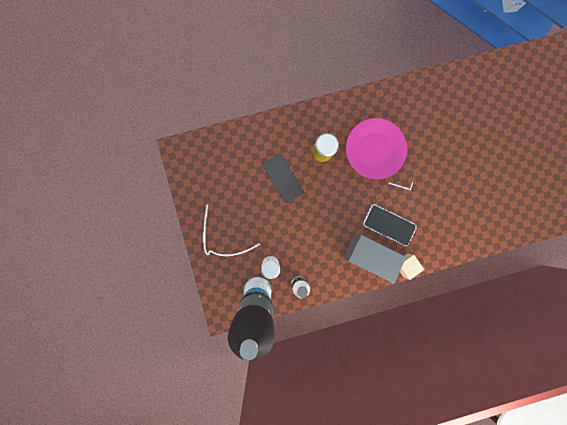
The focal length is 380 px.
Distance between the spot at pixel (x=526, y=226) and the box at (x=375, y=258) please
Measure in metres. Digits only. 0.54
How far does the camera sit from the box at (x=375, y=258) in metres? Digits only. 1.14
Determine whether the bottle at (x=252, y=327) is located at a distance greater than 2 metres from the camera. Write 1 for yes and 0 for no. 0
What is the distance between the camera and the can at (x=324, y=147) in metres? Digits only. 1.10
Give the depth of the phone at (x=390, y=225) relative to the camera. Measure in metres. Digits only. 1.22
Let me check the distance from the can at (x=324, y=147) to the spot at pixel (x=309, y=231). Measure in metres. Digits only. 0.28
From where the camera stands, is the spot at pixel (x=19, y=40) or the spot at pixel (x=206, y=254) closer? spot at pixel (x=206, y=254)
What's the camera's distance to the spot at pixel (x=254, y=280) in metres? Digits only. 1.17
